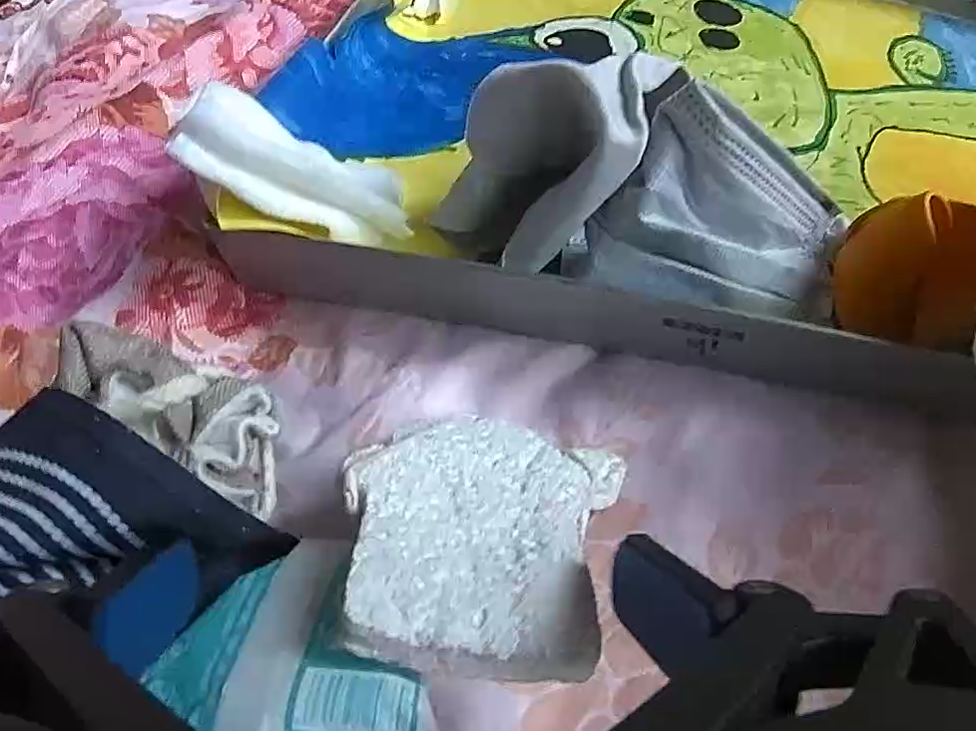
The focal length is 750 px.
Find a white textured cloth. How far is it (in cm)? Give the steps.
Pixel: (470, 580)
Edge pixels: (359, 532), (583, 562)
Size in the image = sqrt((583 - 359)**2 + (562 - 532)**2) = 226 px
Actual size ~ 4.2 cm
Distance = focal length * actual size / size in the image = 750 * 4.2 / 226 = 13.9 cm
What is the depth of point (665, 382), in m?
0.227
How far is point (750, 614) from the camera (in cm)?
8.4
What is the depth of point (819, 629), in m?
0.079
